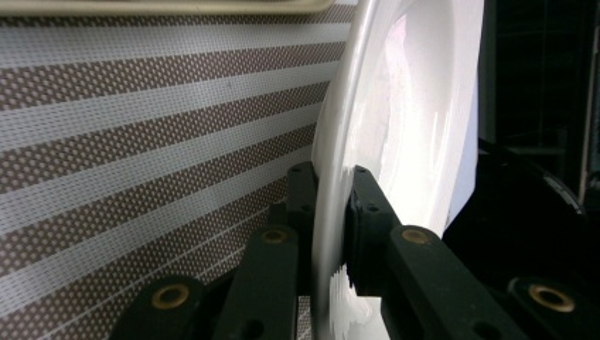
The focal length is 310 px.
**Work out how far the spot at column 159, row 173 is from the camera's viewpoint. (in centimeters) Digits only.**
12.0

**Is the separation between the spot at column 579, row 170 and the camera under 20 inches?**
nope

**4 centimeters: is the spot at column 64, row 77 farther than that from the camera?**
yep

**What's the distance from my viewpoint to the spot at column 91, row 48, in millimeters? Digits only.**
102

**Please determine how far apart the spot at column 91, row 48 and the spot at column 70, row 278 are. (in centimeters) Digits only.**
7.6

